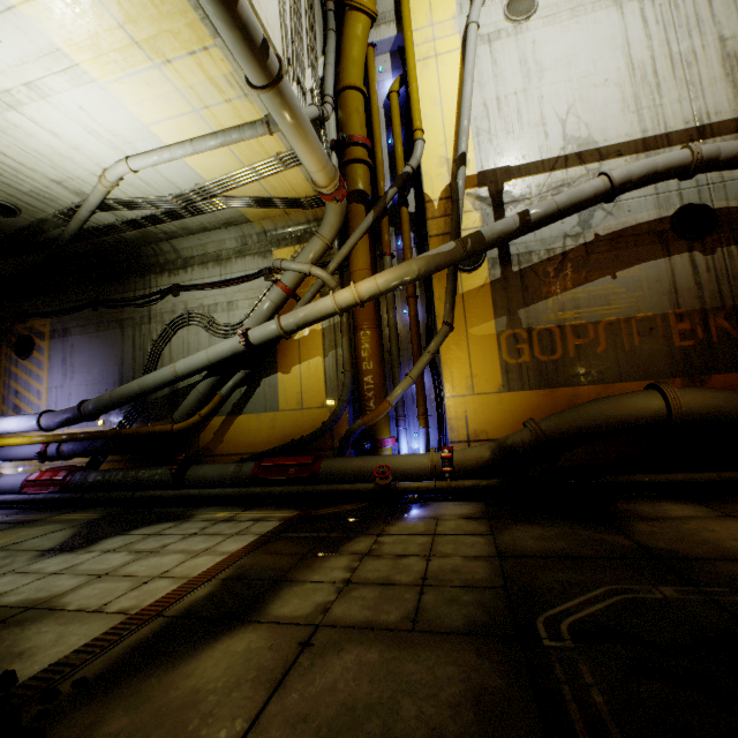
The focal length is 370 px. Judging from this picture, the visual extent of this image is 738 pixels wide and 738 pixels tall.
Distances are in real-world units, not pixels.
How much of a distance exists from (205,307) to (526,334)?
866 cm

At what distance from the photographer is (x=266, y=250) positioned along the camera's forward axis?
10383mm

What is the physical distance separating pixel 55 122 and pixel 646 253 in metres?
11.8

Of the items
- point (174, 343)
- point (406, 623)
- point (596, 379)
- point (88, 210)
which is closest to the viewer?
point (406, 623)

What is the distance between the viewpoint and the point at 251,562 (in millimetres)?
4395

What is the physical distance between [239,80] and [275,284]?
4.19 metres

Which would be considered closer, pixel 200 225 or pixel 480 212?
pixel 480 212

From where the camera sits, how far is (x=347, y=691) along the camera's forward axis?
2.18 meters

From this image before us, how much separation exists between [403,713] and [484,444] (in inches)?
232

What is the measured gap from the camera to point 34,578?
4395mm

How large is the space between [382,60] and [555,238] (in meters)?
7.41

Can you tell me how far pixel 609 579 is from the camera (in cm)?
332

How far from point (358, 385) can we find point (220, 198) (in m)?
5.57

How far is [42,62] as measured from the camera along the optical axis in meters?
5.47

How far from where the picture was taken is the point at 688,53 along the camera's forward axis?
830cm

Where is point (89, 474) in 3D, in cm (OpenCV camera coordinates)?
(-725, 273, 956)

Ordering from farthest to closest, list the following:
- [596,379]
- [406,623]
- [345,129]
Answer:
[345,129] → [596,379] → [406,623]

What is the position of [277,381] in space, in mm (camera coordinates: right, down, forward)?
(-2446, 323, 9844)

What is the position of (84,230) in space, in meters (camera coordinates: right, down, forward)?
(-7.52, -3.68, 9.77)

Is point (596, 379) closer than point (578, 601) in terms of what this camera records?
No

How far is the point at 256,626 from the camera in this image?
2963mm

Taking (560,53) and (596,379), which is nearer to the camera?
(596,379)

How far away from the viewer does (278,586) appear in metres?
3.68
